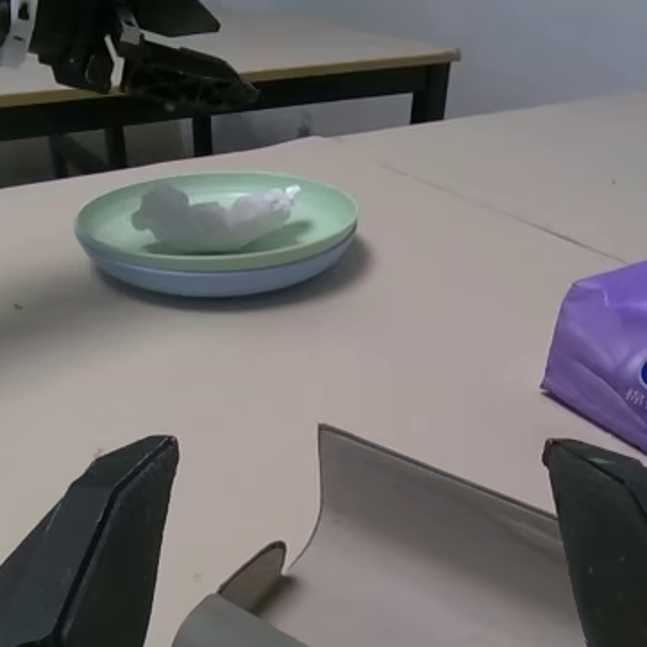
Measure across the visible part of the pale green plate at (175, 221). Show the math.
Real size ≈ 18.6 cm
Edge pixels: (75, 221), (356, 221)
Size in the image = 356 - 75 = 281 px
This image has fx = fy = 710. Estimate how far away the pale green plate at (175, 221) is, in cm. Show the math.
Depth = focal length × real size / size in the image = 710 × 18.6 / 281 = 47.0 cm
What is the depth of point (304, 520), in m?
0.276
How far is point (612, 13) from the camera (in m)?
1.406
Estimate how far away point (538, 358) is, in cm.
38.3
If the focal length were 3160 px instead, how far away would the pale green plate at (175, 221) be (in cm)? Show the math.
Depth = focal length × real size / size in the image = 3160 × 18.6 / 281 = 209.2 cm
